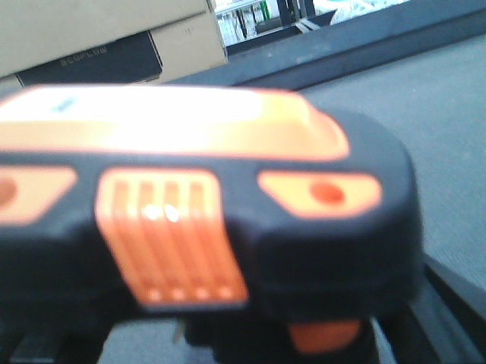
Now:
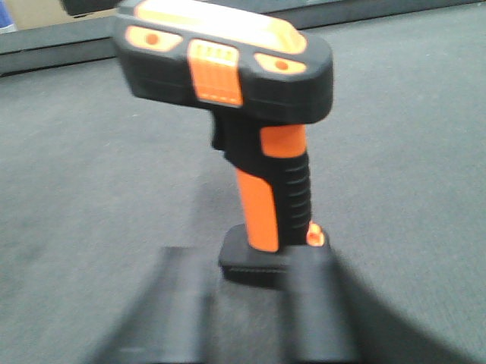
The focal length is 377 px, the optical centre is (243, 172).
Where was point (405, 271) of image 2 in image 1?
out of view
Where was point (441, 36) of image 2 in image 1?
[461, 77]
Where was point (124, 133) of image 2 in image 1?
hidden
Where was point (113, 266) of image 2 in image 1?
out of view
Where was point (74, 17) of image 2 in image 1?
hidden
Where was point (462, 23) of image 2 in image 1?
[480, 59]
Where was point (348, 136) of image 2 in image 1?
hidden
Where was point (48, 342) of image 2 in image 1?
out of view
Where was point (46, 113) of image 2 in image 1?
out of view
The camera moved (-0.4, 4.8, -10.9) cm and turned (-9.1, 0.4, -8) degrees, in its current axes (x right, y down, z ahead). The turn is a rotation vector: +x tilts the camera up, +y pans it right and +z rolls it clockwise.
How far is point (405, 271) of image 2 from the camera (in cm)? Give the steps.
Match in image 1: out of view, so can't triangulate
Depth ≈ 25.5 cm
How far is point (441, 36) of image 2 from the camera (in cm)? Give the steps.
Match in image 1: (461, 77)
Lens distortion: small
With the camera's turn undone = (461, 77) rotated by (9.1, -0.4, 8) degrees = (484, 44)
Parallax in x = 484 − 441 = 43 px
Pixels from centre = 484 − 243 = 241 px
Depth = (focal length × move right − pixels from centre × move ahead) / parallax = (377 × (-0.4) − 241 × (-10.9)) / 43 = (-150.8 − (-2626.9)) / 43 = 2476.1 / 43 = 57.6 cm
